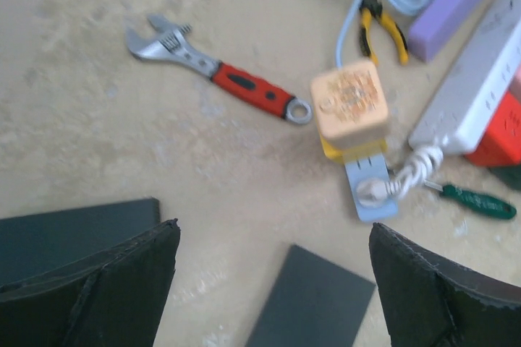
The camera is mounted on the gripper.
Question: For a grab at the centre of this view, which way should the robot correct to get the white power strip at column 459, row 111, right or left? Answer in JSON.
Answer: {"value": "right"}

Question: Tapping the white power strip on its left edge sends it which way, toward the centre or away from the centre of the image? Answer in JSON.
Answer: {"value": "away from the centre"}

